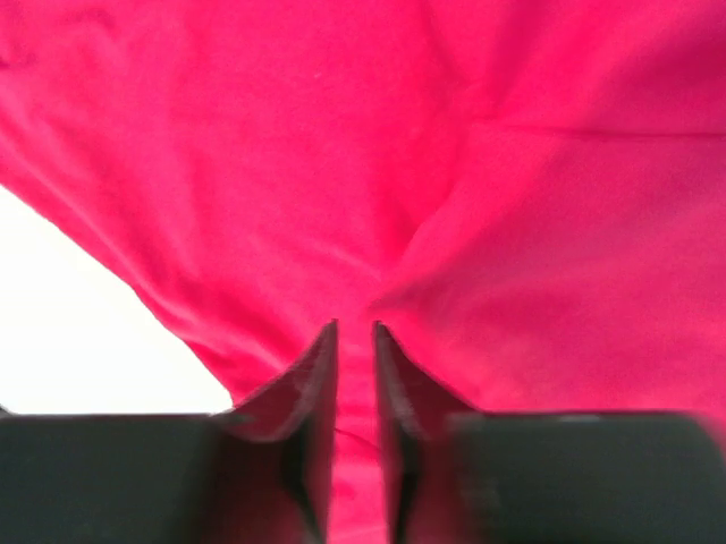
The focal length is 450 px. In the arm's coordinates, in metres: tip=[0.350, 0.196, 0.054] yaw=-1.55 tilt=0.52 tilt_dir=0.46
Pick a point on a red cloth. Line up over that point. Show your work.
Red cloth: pixel (490, 178)
Spot straight below the gripper: (379, 285)
Error right in the picture ≈ 0.041 m
Error up in the picture ≈ 0.045 m
Picture right, in the arm's axes = (cos(yaw), sin(yaw)) = (cos(-1.55), sin(-1.55)) = (0.021, -1.000)
Picture up, in the arm's axes = (-sin(yaw), cos(yaw)) = (1.000, 0.021)
Move = error right · picture right + error up · picture up = 0.041 · (0.021, -1.000) + 0.045 · (1.000, 0.021) = (0.046, -0.040) m
New position = tip + move = (0.350, 0.196) + (0.046, -0.040) = (0.396, 0.156) m
Distance to move = √(0.046² + (-0.040)²) = 0.061 m
Lined up before the move (within 0.02 m)? 0.061 ≥ 0.02, so no
